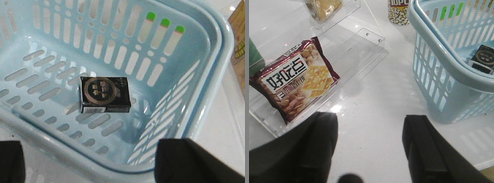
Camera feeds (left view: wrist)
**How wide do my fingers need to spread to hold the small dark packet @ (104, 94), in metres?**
around 0.074 m

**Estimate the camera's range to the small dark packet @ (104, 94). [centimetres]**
around 41.8 cm

